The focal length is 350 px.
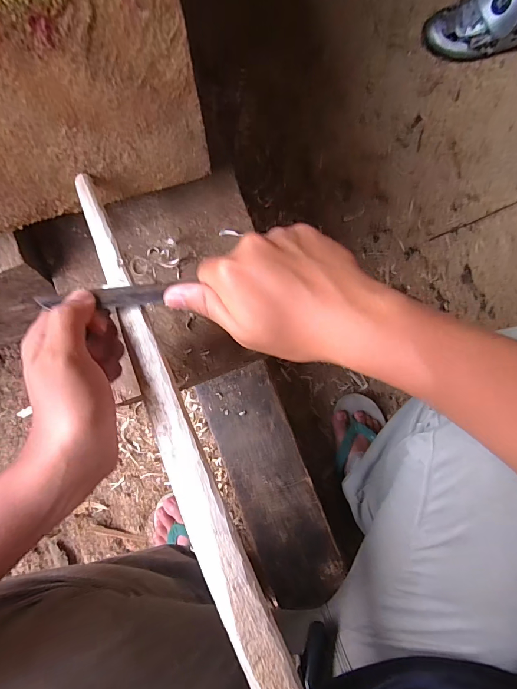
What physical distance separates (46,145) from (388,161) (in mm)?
686

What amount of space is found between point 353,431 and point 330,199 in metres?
0.442

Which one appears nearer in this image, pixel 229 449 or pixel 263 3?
pixel 229 449

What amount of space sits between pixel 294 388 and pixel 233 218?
0.347m

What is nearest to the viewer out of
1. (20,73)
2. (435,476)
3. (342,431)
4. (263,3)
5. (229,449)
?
(20,73)

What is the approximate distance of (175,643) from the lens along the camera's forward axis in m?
0.259

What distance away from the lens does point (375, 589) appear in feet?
1.108

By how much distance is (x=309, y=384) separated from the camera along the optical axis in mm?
643

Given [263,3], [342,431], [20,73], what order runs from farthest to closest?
[263,3] > [342,431] > [20,73]

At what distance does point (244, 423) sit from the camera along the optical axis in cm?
52.6

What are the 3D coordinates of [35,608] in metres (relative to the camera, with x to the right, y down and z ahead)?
(-0.160, 0.192, 0.234)

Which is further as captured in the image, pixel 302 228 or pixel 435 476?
pixel 435 476

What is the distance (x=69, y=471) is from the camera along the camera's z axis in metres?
0.211

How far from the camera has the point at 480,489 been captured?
0.251 meters

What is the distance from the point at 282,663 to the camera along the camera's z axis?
0.216 m

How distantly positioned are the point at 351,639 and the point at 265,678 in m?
0.186

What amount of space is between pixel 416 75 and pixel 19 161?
2.874 ft

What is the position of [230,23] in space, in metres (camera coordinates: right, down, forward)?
(-0.042, -0.552, 0.728)

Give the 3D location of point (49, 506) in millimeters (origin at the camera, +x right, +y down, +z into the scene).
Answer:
(-127, 101, 208)

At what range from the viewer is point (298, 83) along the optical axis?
0.772 metres

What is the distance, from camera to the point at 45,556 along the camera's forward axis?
1.933 feet

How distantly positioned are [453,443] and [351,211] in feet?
1.825

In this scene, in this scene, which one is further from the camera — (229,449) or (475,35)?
(475,35)
